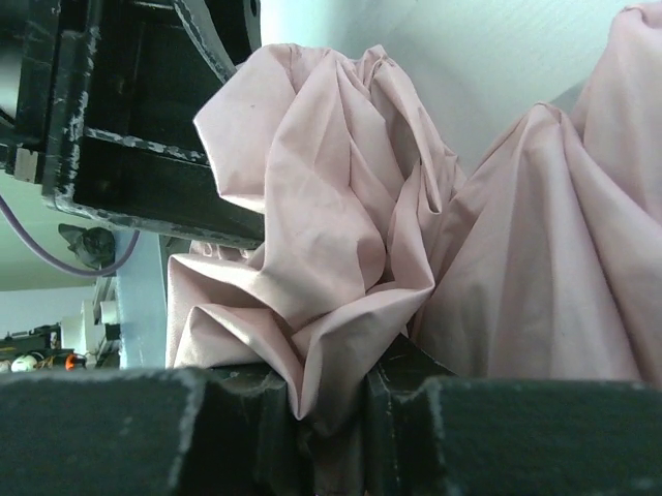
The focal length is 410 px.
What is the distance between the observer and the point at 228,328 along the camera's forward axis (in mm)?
88

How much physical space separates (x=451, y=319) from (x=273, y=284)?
6.4 centimetres

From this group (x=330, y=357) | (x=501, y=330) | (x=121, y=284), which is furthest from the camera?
(x=121, y=284)

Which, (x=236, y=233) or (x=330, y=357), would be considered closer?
(x=330, y=357)

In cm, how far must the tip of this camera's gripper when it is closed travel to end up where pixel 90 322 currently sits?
96.6

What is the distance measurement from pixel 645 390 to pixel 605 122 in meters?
0.094

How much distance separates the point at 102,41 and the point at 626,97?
0.486 ft

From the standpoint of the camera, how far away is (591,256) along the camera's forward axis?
4.03 inches

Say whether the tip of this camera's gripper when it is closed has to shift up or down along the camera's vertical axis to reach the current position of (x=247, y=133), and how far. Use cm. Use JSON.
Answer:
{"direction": "up", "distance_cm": 5.0}

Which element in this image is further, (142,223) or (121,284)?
(121,284)

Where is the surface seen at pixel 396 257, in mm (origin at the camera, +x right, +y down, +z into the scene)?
(19, 3, 119)

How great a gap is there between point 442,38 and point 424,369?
0.121 m

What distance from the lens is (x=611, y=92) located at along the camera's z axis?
10.1cm

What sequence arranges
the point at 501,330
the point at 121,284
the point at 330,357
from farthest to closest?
the point at 121,284
the point at 501,330
the point at 330,357

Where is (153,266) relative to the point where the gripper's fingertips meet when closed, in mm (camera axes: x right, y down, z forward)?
(-220, 5, 348)

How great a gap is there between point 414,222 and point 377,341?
0.045 m

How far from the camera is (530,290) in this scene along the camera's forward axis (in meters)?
0.113

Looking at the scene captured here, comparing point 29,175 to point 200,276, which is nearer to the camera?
point 200,276

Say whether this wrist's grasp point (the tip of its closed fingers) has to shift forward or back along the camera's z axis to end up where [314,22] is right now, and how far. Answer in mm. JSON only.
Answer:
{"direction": "forward", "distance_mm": 59}

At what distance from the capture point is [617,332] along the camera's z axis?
0.321 feet

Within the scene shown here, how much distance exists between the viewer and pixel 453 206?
0.132 metres

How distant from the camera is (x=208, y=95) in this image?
0.454 feet

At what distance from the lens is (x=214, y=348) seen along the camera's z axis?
0.289 ft

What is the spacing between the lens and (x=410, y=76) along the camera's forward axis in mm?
157

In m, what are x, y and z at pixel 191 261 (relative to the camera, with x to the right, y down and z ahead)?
(-0.036, 0.003, 0.103)

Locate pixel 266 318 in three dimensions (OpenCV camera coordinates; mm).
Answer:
(-16, 16, 95)

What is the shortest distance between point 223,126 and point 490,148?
82 millimetres
